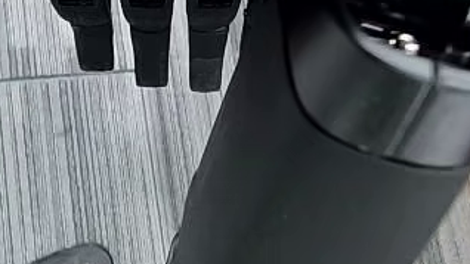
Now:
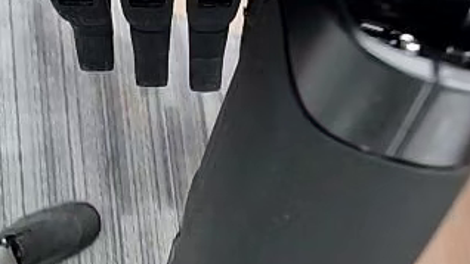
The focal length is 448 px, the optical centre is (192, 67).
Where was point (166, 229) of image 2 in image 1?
hidden
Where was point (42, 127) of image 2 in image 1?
hidden
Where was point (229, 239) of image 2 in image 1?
on the gripper
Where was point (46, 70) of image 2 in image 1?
hidden
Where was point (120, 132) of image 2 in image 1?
hidden
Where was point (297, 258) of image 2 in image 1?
on the gripper
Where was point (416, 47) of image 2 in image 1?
on the gripper
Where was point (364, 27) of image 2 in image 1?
on the gripper
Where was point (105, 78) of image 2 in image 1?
hidden
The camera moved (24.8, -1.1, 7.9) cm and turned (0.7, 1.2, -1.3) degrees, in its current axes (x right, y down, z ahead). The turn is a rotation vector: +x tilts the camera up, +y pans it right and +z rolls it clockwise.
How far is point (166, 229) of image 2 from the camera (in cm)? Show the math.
In image 1: hidden, so can't triangulate
Depth by eye: about 57.5 cm
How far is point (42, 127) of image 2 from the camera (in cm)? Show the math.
In image 1: hidden, so can't triangulate
Depth by eye: about 55.4 cm
